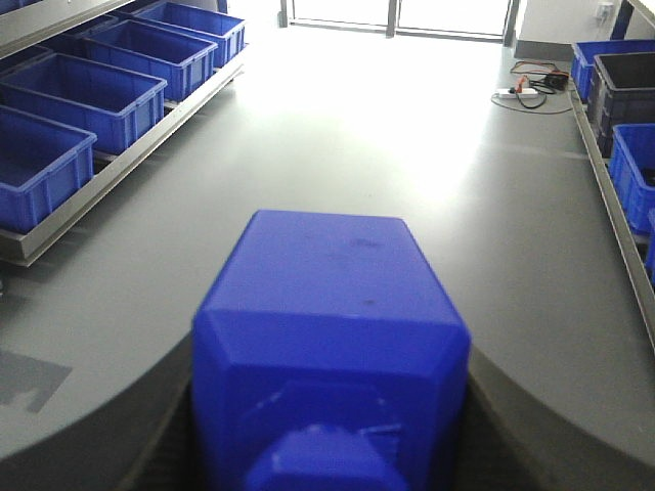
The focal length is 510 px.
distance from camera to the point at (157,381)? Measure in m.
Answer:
I'd say 0.093 m.
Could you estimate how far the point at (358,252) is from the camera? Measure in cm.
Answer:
Around 11.5 cm.
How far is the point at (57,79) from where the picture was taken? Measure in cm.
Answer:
204.0 cm, roughly.
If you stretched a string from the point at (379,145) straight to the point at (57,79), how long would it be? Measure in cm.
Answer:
It's about 137.1 cm.
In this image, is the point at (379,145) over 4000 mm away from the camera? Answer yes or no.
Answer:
No.
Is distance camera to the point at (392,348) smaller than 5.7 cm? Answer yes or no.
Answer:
No.
